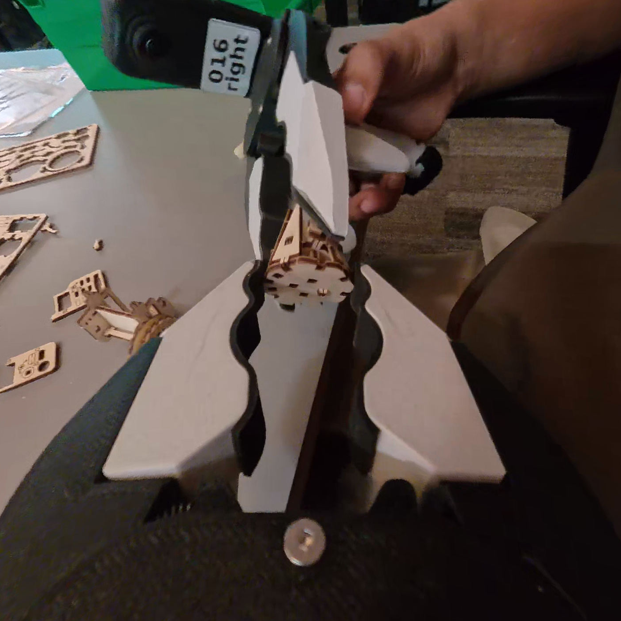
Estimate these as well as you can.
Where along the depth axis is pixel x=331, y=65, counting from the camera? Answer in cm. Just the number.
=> 41.0
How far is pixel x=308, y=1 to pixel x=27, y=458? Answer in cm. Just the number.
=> 53.8
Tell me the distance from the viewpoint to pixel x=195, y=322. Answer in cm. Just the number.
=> 9.9
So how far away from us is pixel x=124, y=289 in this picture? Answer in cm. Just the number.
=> 24.4
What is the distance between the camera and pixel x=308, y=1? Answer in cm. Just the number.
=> 42.8
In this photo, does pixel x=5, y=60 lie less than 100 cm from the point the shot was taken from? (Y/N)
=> Y
